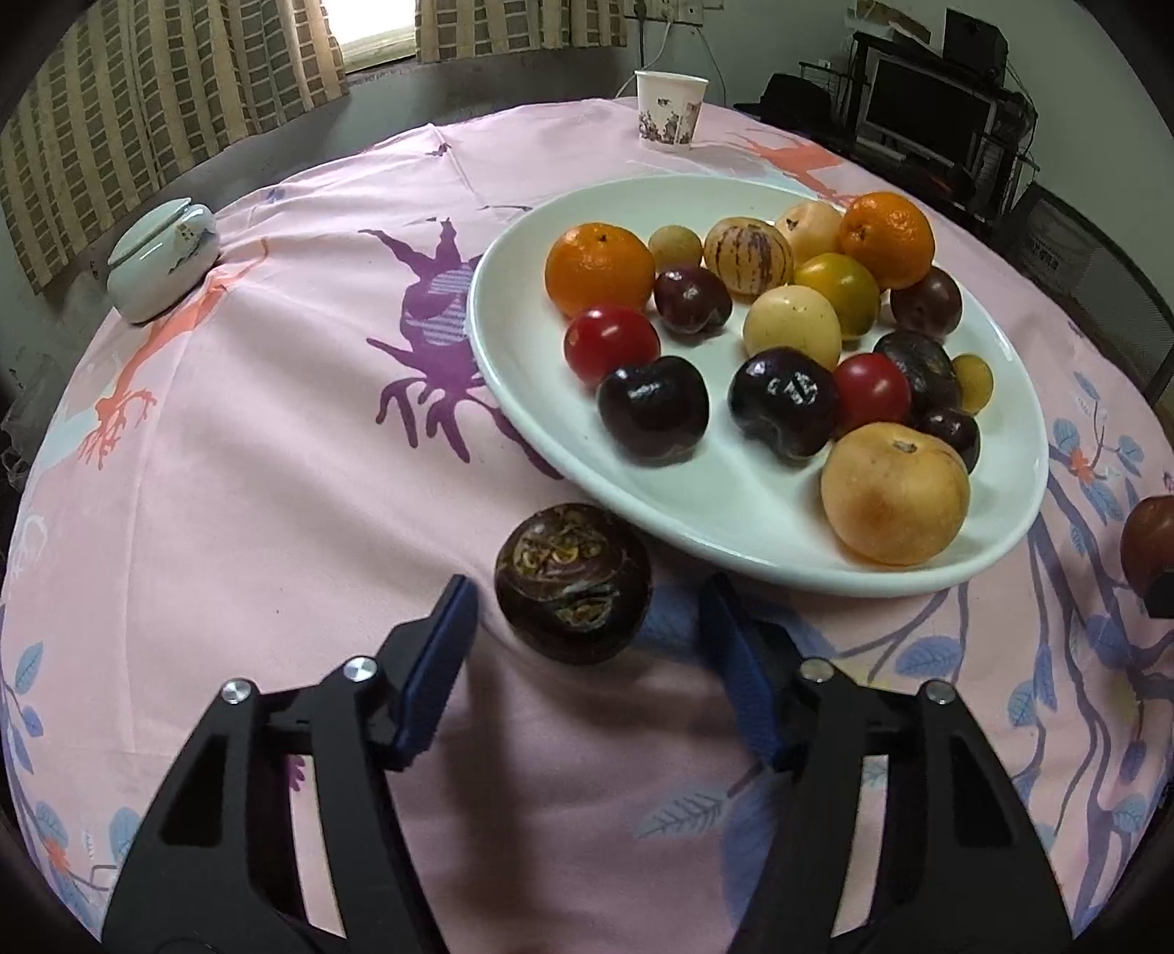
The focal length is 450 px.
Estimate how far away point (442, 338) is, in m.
0.19
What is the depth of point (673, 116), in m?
0.32
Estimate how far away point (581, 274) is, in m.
0.16
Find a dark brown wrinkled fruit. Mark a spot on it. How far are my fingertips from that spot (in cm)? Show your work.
Where the fingertips would meet: at (586, 583), depth: about 13.1 cm
Dark brown wrinkled fruit: at (573, 584), depth: about 10.3 cm
Forward = object depth - fingertip depth = 10.3 - 13.1 = -2.8 cm
Right of the fingertips: about -0.3 cm
Down from the fingertips: about -0.7 cm
Distance = sqrt(forward^2 + right^2 + down^2) = sqrt((-2.8)^2 + (-0.3)^2 + (-0.7)^2) = 2.9 cm
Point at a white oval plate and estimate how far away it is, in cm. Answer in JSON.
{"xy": [514, 353], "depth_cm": 14.3}
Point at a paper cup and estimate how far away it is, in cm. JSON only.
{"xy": [670, 111], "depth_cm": 31.9}
